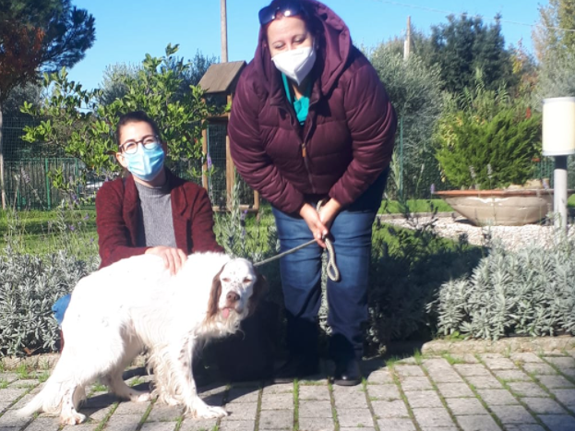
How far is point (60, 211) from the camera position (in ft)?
18.3

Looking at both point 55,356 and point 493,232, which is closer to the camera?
point 55,356

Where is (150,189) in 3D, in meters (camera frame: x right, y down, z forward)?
(-0.86, -0.16, 3.97)

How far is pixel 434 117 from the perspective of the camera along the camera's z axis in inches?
868

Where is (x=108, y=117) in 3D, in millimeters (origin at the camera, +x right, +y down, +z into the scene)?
(-1806, -987, 6387)

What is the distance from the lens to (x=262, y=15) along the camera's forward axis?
3.53 metres

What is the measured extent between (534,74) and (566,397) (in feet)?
133

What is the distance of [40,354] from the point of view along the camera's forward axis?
182 inches

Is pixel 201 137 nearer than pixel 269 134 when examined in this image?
No

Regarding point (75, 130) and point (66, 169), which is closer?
point (75, 130)

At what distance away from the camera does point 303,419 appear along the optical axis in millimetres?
3491

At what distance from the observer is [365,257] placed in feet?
13.2

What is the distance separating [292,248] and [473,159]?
33.6 ft

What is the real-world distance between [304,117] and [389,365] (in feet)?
6.13

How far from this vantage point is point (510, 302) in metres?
4.63

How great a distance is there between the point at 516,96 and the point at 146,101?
27.5m

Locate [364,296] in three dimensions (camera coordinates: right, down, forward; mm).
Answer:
(492, 521, 4050)

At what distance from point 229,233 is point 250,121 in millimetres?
1625

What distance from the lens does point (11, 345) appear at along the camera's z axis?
4.55 metres

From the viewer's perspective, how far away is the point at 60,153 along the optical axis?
1627 cm

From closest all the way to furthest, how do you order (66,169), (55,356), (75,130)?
1. (55,356)
2. (75,130)
3. (66,169)

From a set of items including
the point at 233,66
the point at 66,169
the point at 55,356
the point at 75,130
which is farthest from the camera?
the point at 66,169

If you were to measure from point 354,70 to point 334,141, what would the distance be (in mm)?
421
